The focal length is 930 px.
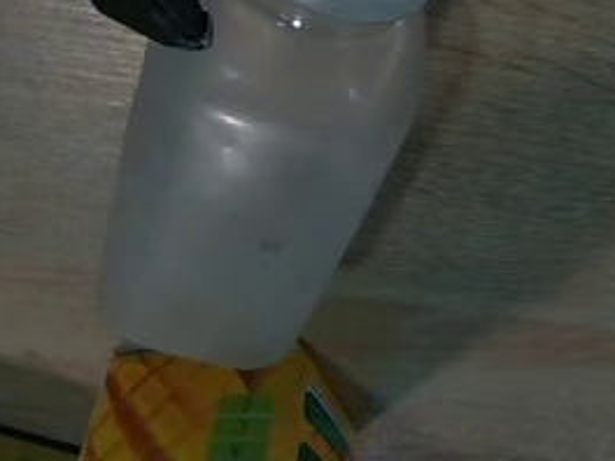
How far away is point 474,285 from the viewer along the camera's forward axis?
0.273 m

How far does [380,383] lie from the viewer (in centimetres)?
32.2

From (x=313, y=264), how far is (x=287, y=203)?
2.3 centimetres

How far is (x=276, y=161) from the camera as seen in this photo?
0.574 ft

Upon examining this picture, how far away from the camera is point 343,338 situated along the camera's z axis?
0.305 metres

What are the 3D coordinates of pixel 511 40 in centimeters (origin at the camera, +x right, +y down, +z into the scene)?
(4.4, -4.1, 19.8)

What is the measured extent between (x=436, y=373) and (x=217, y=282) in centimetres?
12.9

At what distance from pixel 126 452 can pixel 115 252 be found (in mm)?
102

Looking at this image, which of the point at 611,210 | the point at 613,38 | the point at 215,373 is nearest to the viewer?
the point at 613,38

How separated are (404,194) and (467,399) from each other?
106 millimetres

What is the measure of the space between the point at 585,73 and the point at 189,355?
0.112m

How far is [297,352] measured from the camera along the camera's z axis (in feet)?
1.008

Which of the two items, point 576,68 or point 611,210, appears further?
point 611,210

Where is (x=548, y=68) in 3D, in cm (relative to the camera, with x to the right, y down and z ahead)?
(5.4, -3.6, 20.3)

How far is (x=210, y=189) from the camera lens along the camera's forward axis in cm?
18.4

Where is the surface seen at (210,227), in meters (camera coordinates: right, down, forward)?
(-0.019, -0.001, 0.192)

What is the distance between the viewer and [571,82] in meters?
0.206

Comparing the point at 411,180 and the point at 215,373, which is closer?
the point at 411,180

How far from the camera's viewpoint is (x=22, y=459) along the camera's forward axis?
14.94 inches

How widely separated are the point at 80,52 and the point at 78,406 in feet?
0.587

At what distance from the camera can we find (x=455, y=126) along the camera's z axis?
22.2cm

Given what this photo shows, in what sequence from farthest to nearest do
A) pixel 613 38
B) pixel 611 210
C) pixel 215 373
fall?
1. pixel 215 373
2. pixel 611 210
3. pixel 613 38
